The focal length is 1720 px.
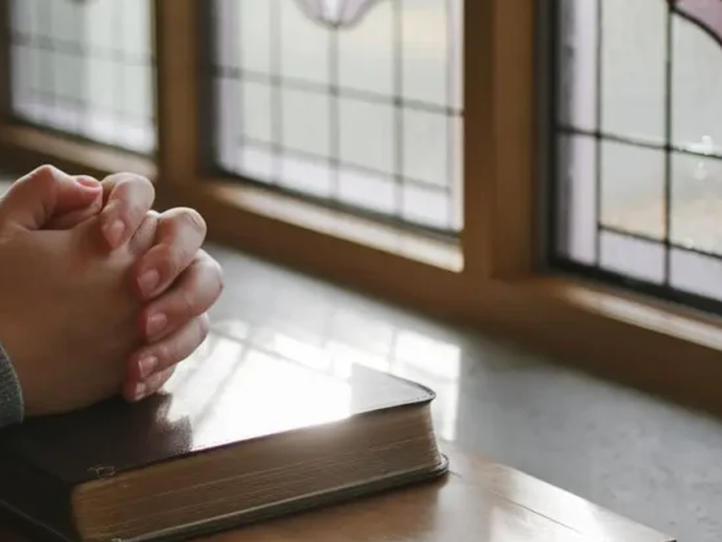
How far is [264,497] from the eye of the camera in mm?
997

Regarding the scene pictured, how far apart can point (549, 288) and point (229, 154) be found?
0.87 meters

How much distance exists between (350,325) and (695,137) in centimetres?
47

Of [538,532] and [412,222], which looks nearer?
[538,532]

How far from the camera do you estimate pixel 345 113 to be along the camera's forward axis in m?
2.35

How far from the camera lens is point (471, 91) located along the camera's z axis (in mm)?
1931

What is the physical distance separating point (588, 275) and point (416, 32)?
1.45 feet

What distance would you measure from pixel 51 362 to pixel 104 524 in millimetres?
142

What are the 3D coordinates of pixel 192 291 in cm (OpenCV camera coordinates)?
(-11, 1, 112)

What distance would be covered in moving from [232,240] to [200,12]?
380mm

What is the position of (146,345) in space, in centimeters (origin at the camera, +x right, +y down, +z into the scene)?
(-14, 5, 108)

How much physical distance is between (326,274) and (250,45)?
47cm

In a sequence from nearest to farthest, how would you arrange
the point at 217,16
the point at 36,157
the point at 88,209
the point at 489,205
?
the point at 88,209 < the point at 489,205 < the point at 217,16 < the point at 36,157

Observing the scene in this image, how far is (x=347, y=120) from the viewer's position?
235cm

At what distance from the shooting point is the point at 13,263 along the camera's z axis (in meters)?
1.06

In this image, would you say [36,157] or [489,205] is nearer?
[489,205]

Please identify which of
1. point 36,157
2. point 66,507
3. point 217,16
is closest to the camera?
point 66,507

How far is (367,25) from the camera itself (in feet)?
7.44

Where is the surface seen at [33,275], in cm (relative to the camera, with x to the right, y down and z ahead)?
(-20, 0, 106)

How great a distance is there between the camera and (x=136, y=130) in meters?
2.95

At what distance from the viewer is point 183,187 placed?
8.55 ft

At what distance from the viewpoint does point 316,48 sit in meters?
2.40

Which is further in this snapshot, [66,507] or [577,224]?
[577,224]
